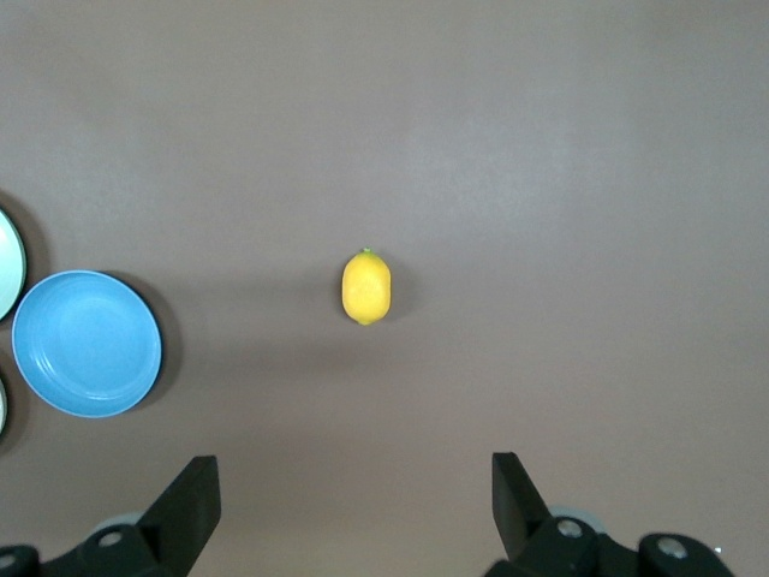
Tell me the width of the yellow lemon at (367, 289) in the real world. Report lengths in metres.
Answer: 0.059 m
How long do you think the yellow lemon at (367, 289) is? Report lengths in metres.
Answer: 0.092 m
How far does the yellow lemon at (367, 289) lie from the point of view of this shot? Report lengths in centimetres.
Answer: 54.3 cm
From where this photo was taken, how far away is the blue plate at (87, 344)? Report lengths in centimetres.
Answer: 61.9 cm
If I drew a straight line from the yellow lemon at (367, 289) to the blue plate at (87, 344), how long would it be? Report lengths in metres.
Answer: 0.394 m
